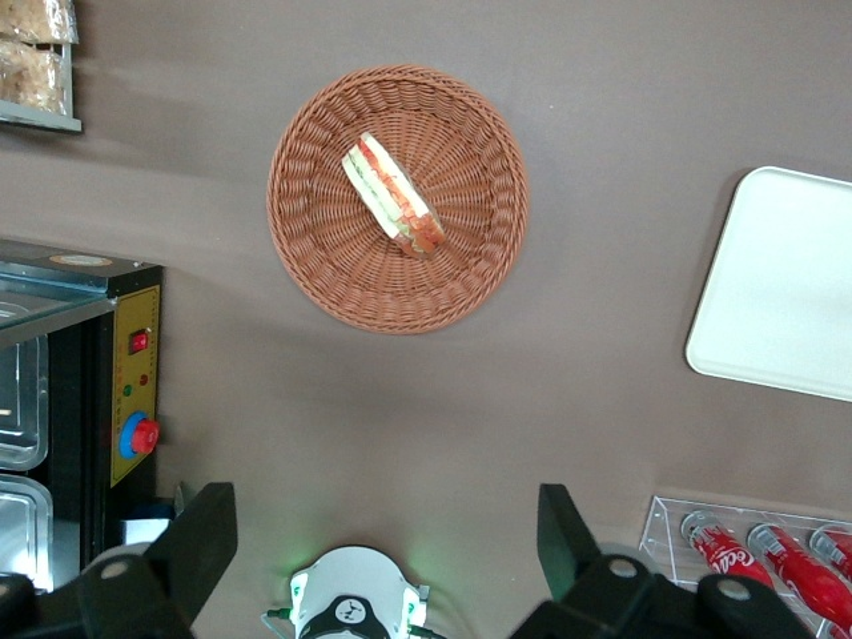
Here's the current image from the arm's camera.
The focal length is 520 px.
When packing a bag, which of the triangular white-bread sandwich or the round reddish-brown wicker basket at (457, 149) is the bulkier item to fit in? The round reddish-brown wicker basket.
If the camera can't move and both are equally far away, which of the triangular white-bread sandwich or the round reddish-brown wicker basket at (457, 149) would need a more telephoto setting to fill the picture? The triangular white-bread sandwich.
